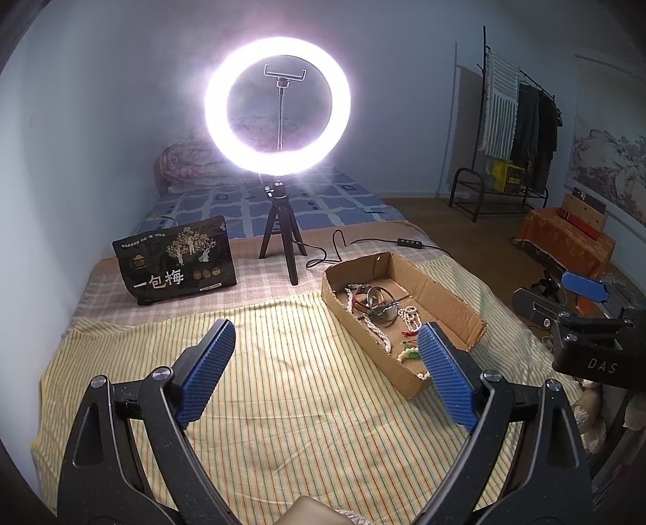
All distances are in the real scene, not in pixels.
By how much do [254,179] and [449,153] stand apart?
1800 millimetres

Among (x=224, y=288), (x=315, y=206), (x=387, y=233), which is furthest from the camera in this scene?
(x=315, y=206)

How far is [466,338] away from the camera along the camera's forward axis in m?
0.357

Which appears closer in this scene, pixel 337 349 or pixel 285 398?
pixel 285 398

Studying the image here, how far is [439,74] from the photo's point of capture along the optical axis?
5.000 feet

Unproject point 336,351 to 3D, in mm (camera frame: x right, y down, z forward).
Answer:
(19, 147, 361)

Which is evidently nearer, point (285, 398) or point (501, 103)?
point (285, 398)

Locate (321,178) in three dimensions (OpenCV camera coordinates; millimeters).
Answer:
(-13, -405, 1287)

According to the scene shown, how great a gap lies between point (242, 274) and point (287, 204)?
0.180 metres

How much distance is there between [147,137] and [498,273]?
1.895m

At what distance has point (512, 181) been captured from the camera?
174.3 centimetres

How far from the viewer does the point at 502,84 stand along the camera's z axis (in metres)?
1.274

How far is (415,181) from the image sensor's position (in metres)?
2.031

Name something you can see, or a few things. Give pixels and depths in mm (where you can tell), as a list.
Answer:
- lit ring light [277, 105]
- glossy black bag [176, 260]: 412 mm
- yellow striped bedsheet [282, 403]: 281 mm

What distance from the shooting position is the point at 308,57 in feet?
1.063

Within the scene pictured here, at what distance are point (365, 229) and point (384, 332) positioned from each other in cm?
39.6

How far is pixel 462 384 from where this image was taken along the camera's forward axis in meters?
0.072

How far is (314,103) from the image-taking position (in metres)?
0.383
